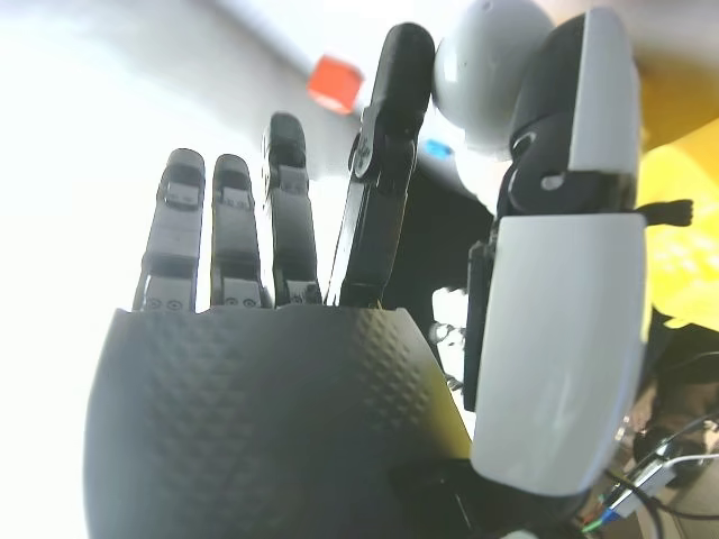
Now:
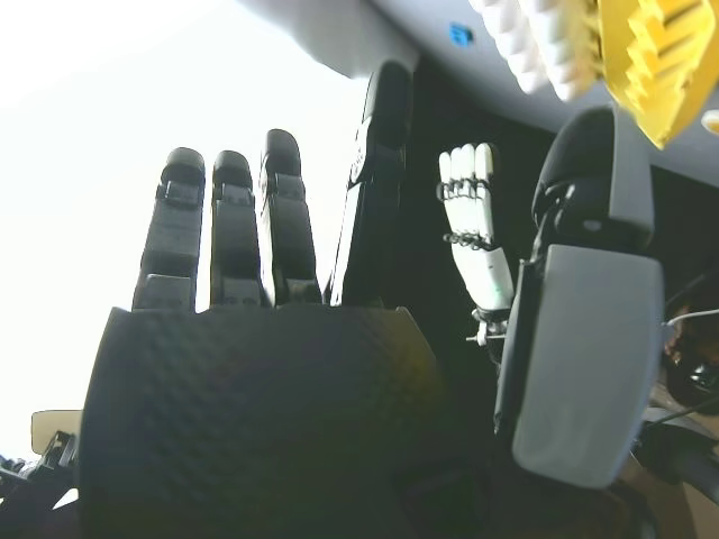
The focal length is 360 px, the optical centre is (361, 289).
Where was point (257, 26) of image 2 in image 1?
[208, 140]
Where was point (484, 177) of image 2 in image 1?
[467, 326]
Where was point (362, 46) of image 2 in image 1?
[333, 147]
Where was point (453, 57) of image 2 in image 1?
[432, 156]
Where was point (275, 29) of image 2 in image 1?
[230, 142]
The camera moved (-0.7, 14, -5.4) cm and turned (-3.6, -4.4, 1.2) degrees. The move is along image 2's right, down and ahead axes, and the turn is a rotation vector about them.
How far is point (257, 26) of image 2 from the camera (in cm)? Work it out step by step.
Match in image 1: (208, 140)
Lens distortion: too large to triangulate
Estimated depth ≈ 40.1 cm
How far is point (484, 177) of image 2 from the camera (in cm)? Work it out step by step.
Match in image 1: (467, 326)
Lens distortion: small
With the camera's turn undone = (467, 326) rotated by (3.6, 4.4, -1.2) degrees = (498, 301)
Disparity in y = 301 - 177 = 124 px
Pixels from centre = 301 - 289 = 12 px
Depth = (focal length × move down - pixels from centre × move ahead) / disparity = (360 × 14 - 12 × (-5.4)) / 124 = (5040 - (-64.8)) / 124 = 5104.8 / 124 = 41.2 cm
